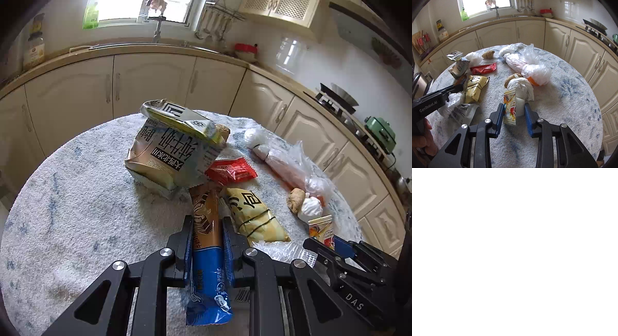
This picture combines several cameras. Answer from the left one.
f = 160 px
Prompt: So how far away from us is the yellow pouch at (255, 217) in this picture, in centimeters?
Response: 14.0

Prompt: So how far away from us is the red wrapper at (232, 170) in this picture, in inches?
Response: 7.4

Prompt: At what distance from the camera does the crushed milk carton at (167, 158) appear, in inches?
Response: 5.2

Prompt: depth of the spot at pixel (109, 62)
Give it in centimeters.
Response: 43.9

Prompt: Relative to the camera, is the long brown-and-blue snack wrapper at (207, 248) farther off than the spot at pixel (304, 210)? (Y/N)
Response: N

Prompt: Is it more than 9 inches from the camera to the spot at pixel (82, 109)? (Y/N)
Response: Y

